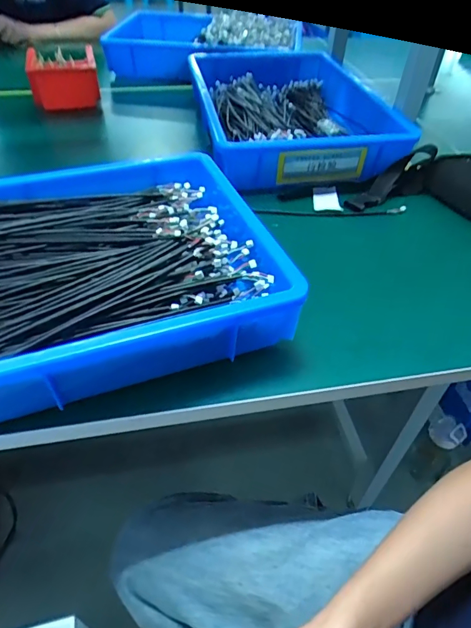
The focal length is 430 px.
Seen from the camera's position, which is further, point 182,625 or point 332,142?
point 332,142

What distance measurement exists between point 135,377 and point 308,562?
0.887 feet

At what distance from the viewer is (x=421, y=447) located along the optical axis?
3.346 ft

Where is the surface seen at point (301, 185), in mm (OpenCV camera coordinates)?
(97, -190, 631)

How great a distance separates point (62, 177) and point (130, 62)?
26.02 inches

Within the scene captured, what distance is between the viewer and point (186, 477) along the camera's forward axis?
105.0 centimetres

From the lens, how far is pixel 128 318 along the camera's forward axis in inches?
14.13

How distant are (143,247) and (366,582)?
1.113 feet

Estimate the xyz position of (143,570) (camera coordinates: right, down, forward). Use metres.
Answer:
(-0.099, 0.274, 0.459)

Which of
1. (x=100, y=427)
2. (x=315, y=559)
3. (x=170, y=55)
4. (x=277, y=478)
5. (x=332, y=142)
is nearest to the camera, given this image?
(x=100, y=427)

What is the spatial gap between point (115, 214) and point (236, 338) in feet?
0.681

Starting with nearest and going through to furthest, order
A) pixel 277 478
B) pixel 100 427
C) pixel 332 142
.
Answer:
pixel 100 427, pixel 332 142, pixel 277 478

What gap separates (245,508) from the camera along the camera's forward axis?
1.639ft

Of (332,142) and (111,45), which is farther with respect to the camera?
(111,45)

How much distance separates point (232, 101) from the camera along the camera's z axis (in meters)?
0.822

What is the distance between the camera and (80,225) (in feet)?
1.500

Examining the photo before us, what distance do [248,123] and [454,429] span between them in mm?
766

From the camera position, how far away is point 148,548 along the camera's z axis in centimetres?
47.5

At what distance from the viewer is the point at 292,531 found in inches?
18.41

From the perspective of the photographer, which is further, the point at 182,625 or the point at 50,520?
the point at 50,520

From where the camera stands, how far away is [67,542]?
1006 millimetres

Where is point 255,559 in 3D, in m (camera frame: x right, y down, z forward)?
(0.021, 0.256, 0.447)

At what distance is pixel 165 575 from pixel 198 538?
4.9cm
